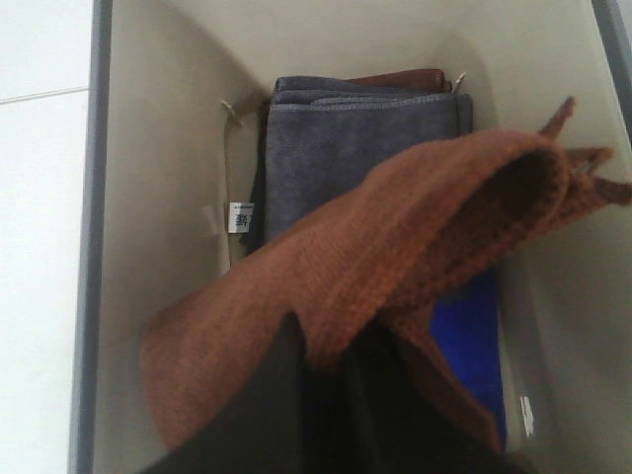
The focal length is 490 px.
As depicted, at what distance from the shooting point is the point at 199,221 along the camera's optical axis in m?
0.375

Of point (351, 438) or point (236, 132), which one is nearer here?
point (351, 438)

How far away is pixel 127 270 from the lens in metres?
0.249

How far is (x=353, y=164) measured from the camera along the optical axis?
0.397 m

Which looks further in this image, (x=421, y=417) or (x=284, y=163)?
(x=284, y=163)

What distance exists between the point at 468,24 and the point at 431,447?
35.8 centimetres

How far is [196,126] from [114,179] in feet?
0.487

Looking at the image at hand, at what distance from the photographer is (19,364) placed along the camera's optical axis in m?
0.423

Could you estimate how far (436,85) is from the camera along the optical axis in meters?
0.414

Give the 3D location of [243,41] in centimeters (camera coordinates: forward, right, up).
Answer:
(37.5, -5.5, 13.4)

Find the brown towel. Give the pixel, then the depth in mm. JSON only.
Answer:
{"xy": [415, 227], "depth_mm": 98}

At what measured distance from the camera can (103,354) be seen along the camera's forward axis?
0.218 m

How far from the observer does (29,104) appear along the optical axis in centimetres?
49.0

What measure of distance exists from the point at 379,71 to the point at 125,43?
0.223 meters

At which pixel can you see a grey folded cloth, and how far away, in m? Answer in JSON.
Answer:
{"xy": [365, 148], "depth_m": 0.399}

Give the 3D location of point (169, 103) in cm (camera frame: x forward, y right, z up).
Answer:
(32.9, -9.7, 7.7)

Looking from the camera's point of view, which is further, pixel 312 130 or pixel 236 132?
pixel 236 132

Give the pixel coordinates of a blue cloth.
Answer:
(474, 346)

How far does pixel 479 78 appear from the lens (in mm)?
386

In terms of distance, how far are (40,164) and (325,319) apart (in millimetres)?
461
